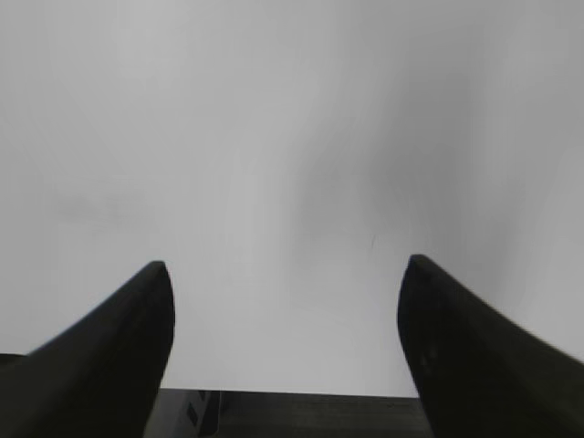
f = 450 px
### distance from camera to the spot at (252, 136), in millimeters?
Maybe 271 millimeters.

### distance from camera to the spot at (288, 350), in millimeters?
Maybe 326 millimeters.

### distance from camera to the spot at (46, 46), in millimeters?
Maybe 248 millimeters.

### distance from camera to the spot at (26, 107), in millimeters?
Maybe 259 millimeters.

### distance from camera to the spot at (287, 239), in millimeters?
Maybe 296 millimeters.

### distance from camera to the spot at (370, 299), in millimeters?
Maybe 315 millimeters.

